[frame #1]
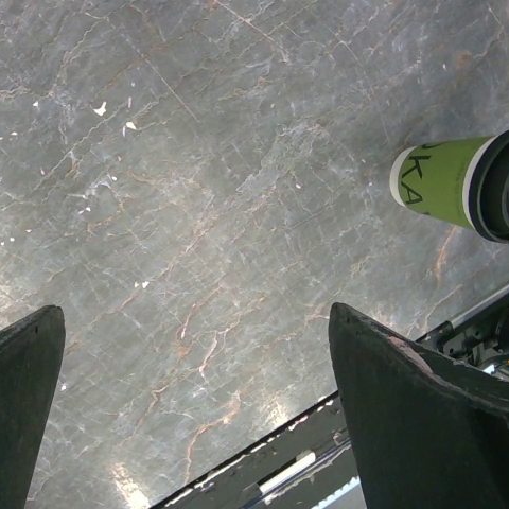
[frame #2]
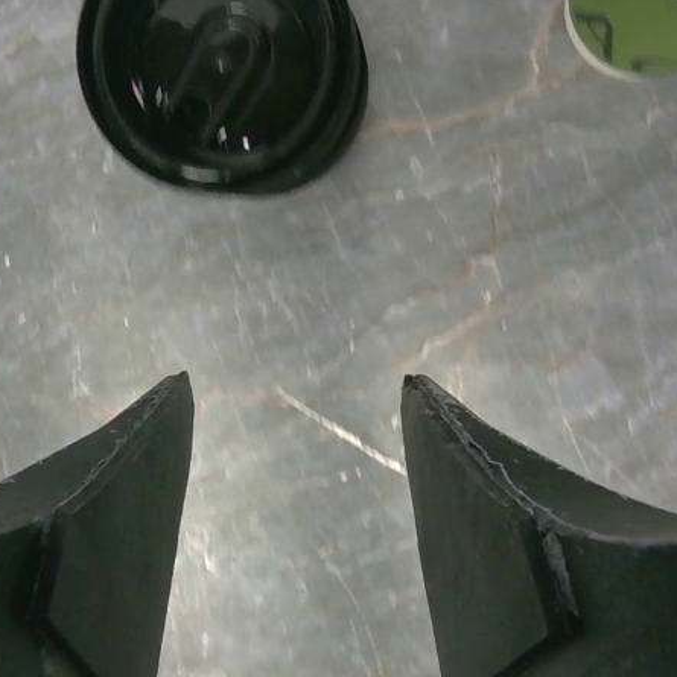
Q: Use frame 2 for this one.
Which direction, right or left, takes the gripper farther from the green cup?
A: Left.
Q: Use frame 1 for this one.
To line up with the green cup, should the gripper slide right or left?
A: Right.
